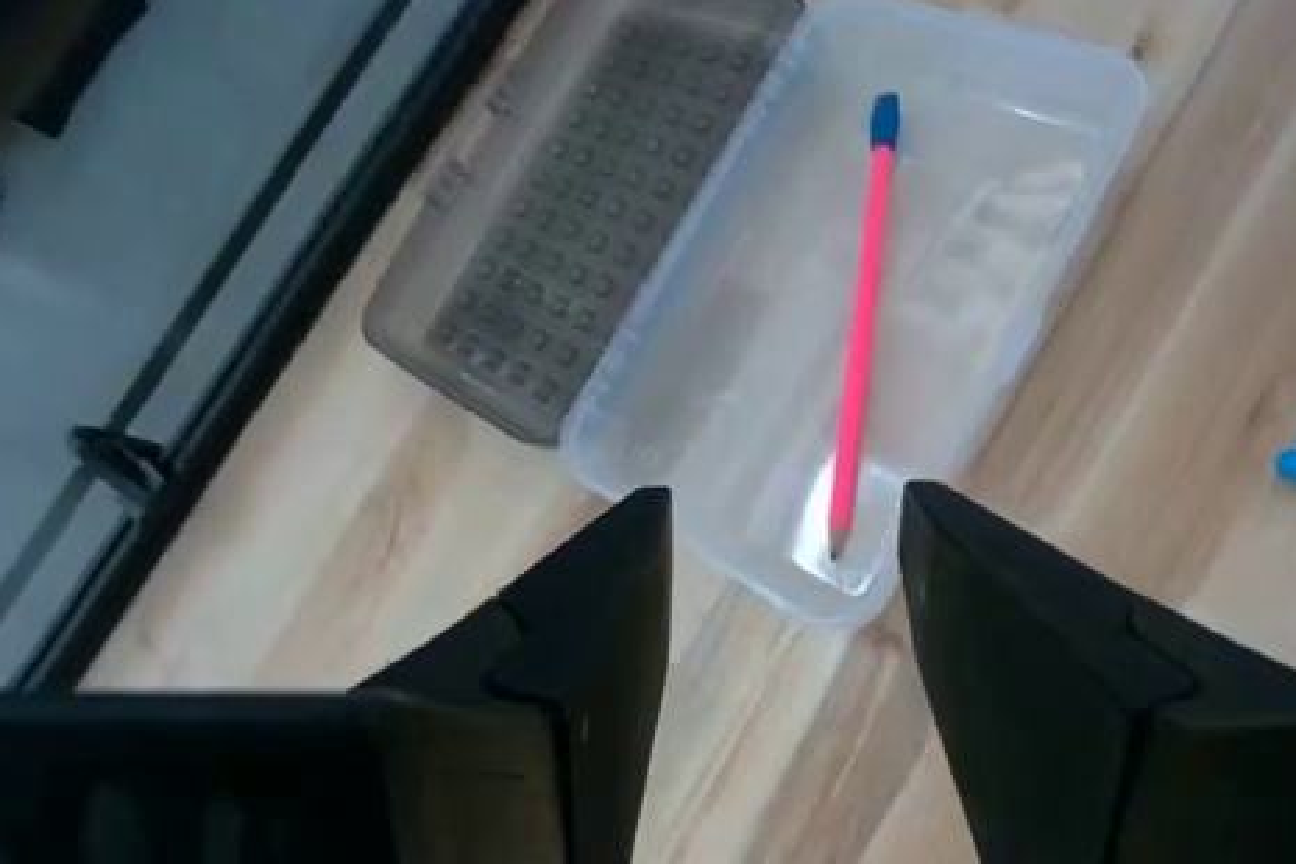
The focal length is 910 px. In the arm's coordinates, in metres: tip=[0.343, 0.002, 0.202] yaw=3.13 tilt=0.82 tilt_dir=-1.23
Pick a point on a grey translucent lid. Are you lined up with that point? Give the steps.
Grey translucent lid: at (597, 190)
Where the gripper would land if it went straight down: (973, 673)
Gap right in the image ~ -0.143 m
Gap up in the image ~ 0.215 m
Image right, in the arm's axes = (cos(yaw), sin(yaw)) = (cos(3.13), sin(3.13)) = (-1.000, 0.012)
Image up, in the arm's axes = (-sin(yaw), cos(yaw)) = (-0.012, -1.000)
Move = gap right * image right + gap up * image up = -0.143 * (-1.000, 0.012) + 0.215 * (-0.012, -1.000) = (0.140, -0.217) m
Goal = tip + move = (0.343, 0.002) + (0.140, -0.217) = (0.483, -0.215) m
Length of the move = sqrt(0.140**2 + (-0.217)**2) = 0.258 m
Lined up (within 0.02 m)? 0.258 >= 0.02, so no
